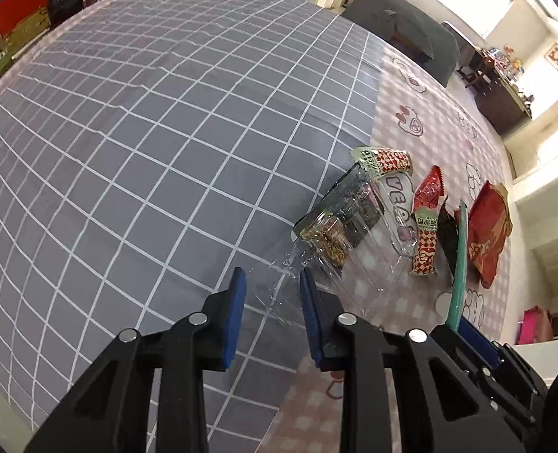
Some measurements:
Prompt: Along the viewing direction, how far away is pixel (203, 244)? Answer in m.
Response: About 0.157 meters

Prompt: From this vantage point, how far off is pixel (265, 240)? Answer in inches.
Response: About 6.6 inches

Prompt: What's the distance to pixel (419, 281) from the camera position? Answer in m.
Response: About 0.191 meters

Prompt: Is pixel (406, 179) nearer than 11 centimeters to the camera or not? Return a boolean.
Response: False

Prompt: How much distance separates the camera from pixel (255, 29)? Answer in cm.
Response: About 25.0 centimeters

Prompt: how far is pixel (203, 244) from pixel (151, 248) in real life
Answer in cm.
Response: About 3.8 centimeters

